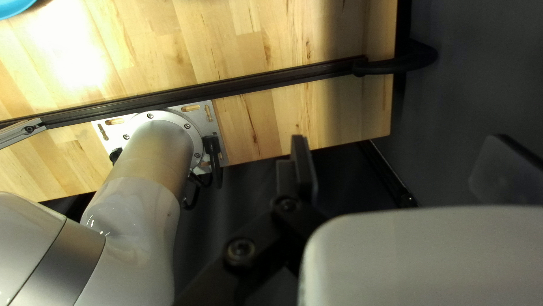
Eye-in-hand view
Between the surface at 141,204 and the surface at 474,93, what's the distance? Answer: Just about 43.6 centimeters.
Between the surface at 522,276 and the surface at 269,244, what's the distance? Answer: Just about 6.2 centimeters.
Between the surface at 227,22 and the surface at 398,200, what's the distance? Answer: Just about 50.3 centimeters.
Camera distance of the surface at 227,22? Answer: It's roughly 40.4 centimeters from the lens.
